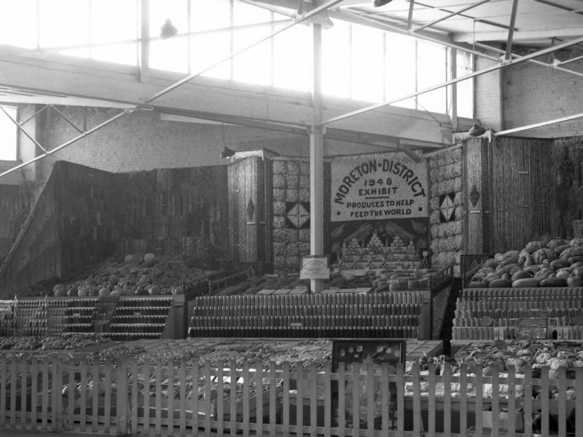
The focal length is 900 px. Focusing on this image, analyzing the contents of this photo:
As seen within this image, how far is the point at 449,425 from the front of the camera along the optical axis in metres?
7.75

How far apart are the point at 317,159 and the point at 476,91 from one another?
20.3ft

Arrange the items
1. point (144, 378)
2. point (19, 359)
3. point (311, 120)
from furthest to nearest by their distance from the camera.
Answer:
1. point (311, 120)
2. point (19, 359)
3. point (144, 378)

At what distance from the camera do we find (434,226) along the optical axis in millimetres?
23701

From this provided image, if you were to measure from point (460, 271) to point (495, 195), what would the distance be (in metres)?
2.26

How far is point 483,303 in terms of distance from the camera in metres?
16.3

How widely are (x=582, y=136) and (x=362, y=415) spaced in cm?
1574

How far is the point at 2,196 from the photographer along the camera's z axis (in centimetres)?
2953

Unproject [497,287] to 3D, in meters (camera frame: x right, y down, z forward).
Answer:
(4.01, 1.34, 17.56)

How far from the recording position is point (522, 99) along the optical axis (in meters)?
24.4

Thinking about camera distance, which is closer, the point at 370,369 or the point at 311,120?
the point at 370,369

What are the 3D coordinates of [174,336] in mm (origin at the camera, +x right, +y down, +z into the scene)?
(-2559, 2586, 19747)

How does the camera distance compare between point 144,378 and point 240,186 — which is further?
point 240,186

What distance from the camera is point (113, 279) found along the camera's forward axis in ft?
76.5

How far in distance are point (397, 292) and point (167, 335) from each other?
16.8 feet

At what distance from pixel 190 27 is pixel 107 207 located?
6.84 m

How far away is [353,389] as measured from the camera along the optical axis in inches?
327

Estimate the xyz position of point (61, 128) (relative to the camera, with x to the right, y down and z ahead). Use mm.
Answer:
(-7506, -2945, 29473)

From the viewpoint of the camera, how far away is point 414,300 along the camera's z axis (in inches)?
690

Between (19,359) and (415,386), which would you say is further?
(19,359)

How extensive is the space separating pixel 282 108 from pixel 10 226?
1173 centimetres

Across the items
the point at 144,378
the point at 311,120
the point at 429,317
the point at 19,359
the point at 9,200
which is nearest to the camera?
the point at 144,378

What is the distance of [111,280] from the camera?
23241mm
